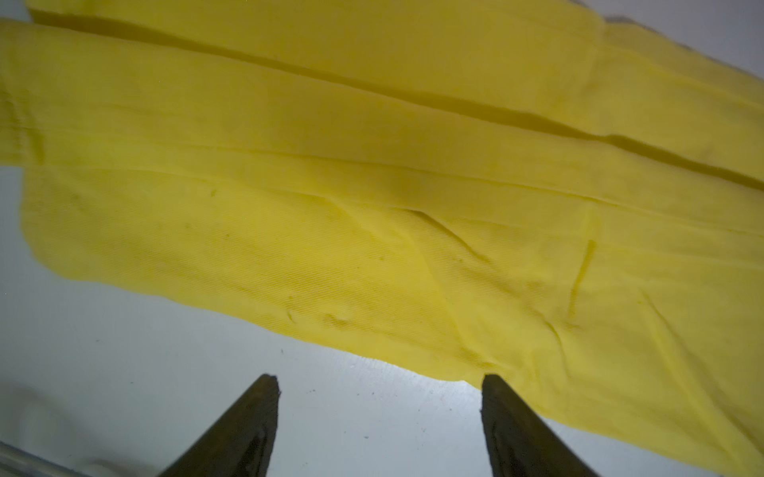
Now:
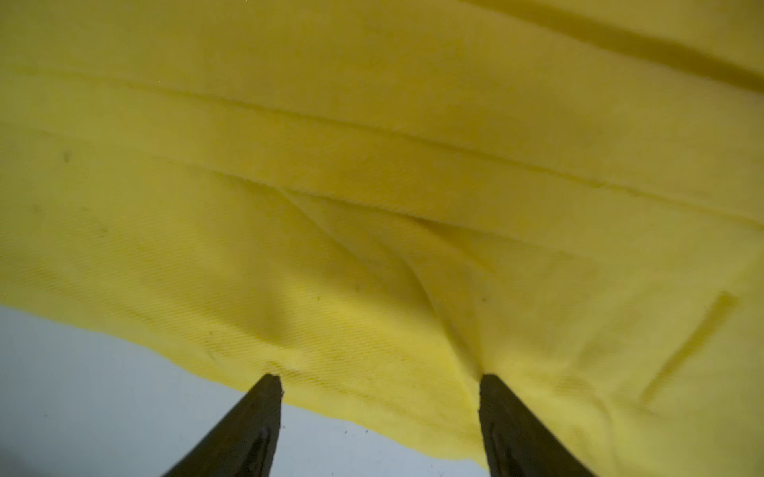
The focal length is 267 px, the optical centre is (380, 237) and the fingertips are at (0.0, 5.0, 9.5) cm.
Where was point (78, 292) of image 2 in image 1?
[207, 277]
